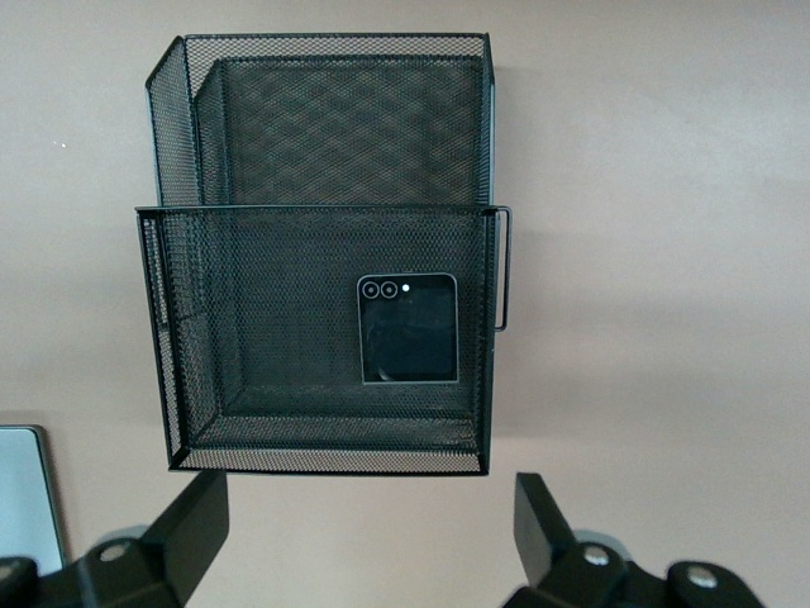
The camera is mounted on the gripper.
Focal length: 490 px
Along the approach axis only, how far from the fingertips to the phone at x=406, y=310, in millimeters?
Something like 197 millimeters.
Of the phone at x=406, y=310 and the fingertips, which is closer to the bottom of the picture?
The fingertips are closer to the bottom edge than the phone at x=406, y=310.
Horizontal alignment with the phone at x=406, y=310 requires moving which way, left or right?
Looks like right.
